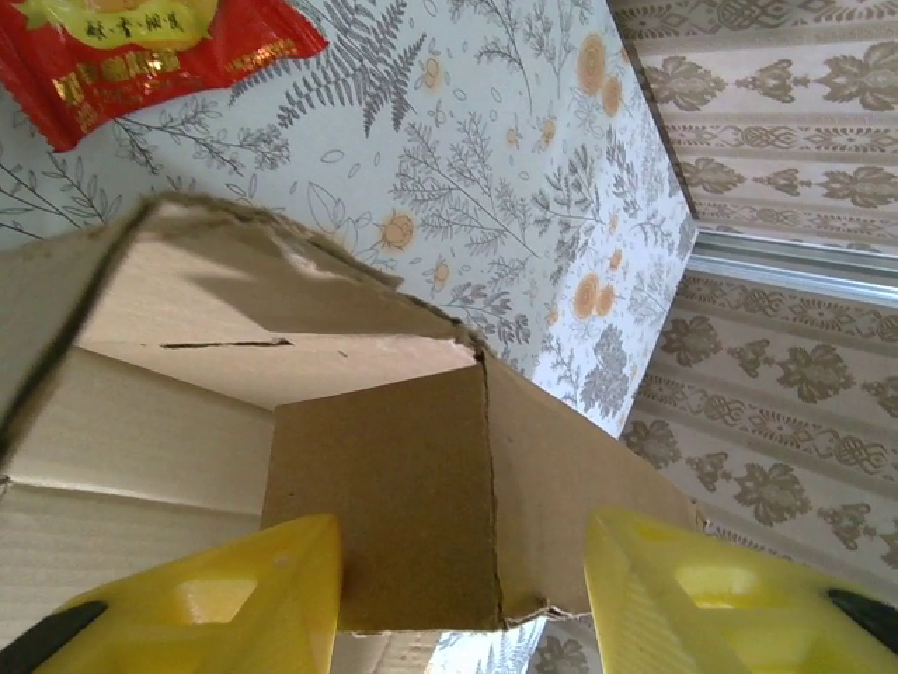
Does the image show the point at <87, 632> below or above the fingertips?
Below
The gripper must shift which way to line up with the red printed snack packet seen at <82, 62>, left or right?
Left
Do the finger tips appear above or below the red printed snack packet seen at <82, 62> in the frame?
Below
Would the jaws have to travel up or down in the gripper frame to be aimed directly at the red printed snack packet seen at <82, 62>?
Up
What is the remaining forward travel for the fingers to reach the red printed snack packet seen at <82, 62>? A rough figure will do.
4 inches
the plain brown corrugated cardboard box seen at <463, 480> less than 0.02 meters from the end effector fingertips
Yes
